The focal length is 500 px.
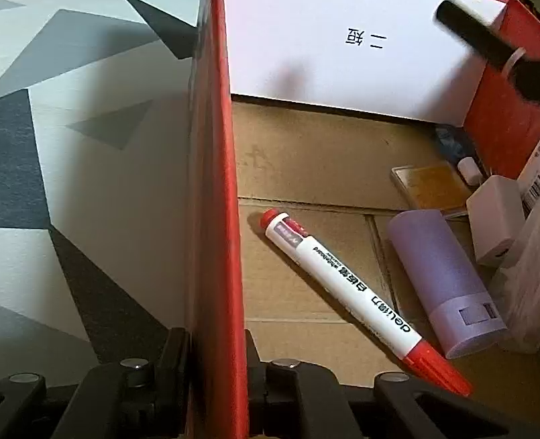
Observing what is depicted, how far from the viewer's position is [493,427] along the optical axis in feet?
0.247

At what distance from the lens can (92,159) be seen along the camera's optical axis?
10.86 inches

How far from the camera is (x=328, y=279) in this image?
0.245 metres

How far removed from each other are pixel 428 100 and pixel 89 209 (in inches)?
9.75

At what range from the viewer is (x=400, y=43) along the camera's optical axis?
0.315 meters

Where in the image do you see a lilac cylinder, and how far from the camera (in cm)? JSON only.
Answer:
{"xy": [443, 284], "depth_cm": 24.9}

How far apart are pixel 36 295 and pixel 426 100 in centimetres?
28.9

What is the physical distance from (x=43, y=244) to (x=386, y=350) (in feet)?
0.574

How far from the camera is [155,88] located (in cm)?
33.3

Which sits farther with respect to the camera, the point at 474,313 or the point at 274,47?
the point at 274,47

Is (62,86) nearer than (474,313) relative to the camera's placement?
No

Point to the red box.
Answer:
(215, 184)

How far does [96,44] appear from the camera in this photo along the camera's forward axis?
1.185 ft

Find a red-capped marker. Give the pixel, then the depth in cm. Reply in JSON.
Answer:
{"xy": [356, 291], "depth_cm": 24.0}

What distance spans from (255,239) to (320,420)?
0.628ft

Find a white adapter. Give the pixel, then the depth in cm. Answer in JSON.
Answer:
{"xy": [497, 221], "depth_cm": 27.3}

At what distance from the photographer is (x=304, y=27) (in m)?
0.304

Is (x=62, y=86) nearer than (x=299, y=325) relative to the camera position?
No

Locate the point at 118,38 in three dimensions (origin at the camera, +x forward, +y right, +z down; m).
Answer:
(0.371, -0.117, -0.144)

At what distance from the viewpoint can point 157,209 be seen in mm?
261

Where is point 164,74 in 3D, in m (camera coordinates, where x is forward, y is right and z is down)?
(0.347, -0.074, -0.104)
